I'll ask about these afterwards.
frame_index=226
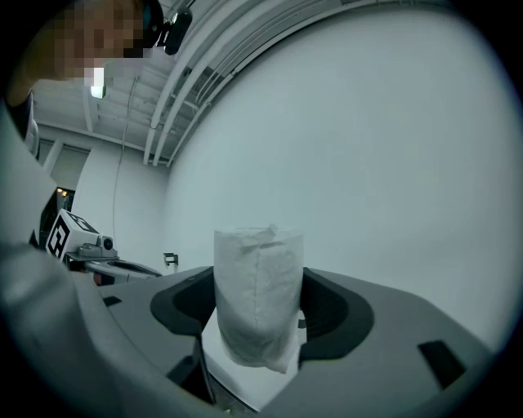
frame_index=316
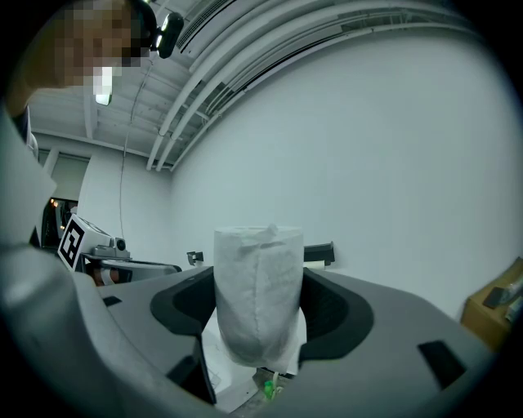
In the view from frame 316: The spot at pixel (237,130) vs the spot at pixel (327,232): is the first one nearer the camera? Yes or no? no
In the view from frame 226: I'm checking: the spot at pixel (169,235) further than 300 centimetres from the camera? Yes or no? no
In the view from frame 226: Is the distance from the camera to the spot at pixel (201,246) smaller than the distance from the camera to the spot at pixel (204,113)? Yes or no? yes
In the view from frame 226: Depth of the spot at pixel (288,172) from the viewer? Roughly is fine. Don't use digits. thirty-seven centimetres
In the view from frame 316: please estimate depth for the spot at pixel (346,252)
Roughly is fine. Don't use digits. forty-nine centimetres
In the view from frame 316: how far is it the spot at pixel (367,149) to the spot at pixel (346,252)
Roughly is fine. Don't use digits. fifty-two centimetres
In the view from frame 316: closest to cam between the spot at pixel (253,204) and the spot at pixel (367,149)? the spot at pixel (367,149)
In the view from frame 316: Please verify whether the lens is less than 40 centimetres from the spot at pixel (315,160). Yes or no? no
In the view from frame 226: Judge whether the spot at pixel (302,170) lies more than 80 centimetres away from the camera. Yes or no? no
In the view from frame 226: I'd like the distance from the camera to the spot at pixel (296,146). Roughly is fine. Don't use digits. thirty-seven centimetres
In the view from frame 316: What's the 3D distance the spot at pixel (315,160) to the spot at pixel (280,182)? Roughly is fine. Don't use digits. twenty-four centimetres
